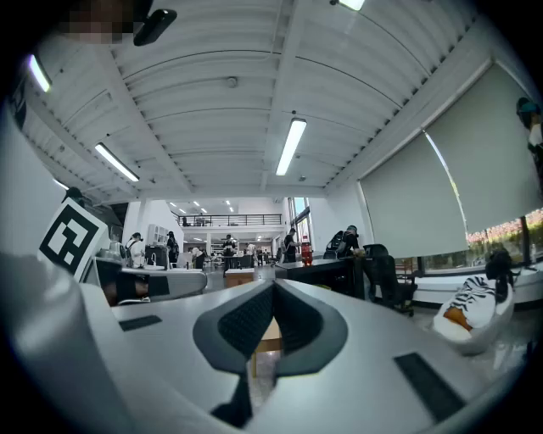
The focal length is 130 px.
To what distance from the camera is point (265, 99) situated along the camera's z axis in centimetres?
126.5

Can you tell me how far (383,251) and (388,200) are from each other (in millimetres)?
1417

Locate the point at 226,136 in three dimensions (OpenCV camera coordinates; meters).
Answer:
(-0.733, -1.262, 1.759)

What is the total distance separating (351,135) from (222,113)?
82.11 inches

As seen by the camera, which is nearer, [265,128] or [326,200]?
[265,128]

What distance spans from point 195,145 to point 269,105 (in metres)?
1.368

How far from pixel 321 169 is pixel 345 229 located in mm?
1546

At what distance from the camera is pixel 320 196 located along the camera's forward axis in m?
3.600

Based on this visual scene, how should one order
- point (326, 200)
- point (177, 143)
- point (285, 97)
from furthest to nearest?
1. point (326, 200)
2. point (177, 143)
3. point (285, 97)

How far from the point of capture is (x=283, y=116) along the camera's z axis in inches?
60.08

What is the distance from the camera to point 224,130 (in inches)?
65.32

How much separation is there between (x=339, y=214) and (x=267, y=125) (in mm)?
2635

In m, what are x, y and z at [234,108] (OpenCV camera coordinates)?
(-0.504, -1.401, 1.330)

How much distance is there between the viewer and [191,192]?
9.802ft

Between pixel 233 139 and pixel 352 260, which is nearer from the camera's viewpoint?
pixel 352 260

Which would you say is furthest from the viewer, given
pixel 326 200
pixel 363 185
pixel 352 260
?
pixel 326 200

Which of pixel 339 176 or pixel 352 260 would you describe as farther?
pixel 339 176

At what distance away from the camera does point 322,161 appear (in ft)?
8.298

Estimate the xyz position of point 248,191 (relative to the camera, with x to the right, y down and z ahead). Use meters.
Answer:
(-0.666, -0.634, 3.291)

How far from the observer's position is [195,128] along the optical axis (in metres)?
1.502

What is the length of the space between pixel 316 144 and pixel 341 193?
1.508 meters

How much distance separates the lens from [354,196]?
101.67 inches

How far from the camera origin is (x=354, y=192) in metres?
2.567
